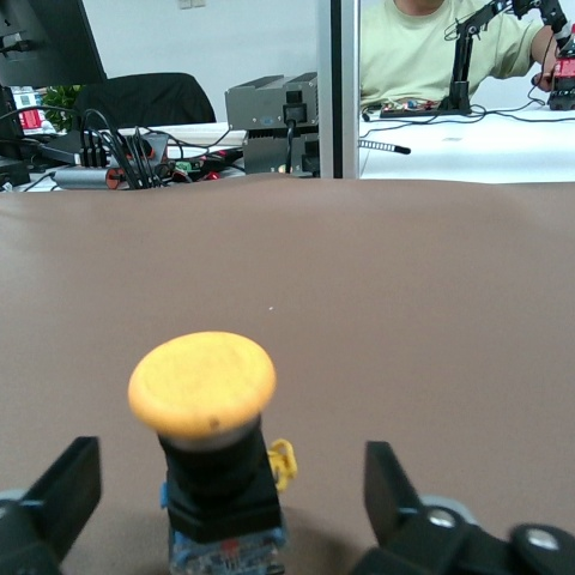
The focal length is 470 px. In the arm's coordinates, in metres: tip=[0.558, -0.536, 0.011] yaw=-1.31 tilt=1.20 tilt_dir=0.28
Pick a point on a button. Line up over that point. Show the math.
Button: at (203, 382)
Spot straight below the gripper: (238, 500)
Error right in the picture ≈ 0.000 m
Error up in the picture ≈ -0.027 m (measured parallel to the ground, though from here the point appears above the landing spot)
Picture right, in the arm's axes = (cos(yaw), sin(yaw)) = (cos(-1.31), sin(-1.31)) = (0.258, -0.966)
Picture up, in the arm's axes = (-sin(yaw), cos(yaw)) = (0.966, 0.258)
Move = error right × picture right + error up × picture up = 0.000 × (0.258, -0.966) + (-0.027) × (0.966, 0.258) = (-0.026, -0.007) m
Goal = tip + move = (0.558, -0.536) + (-0.026, -0.007) = (0.532, -0.543) m
Distance to move = √((-0.026)² + (-0.007)²) = 0.027 m
Lined up to begin with (within 0.02 m)? 0.027 ≥ 0.02, so no
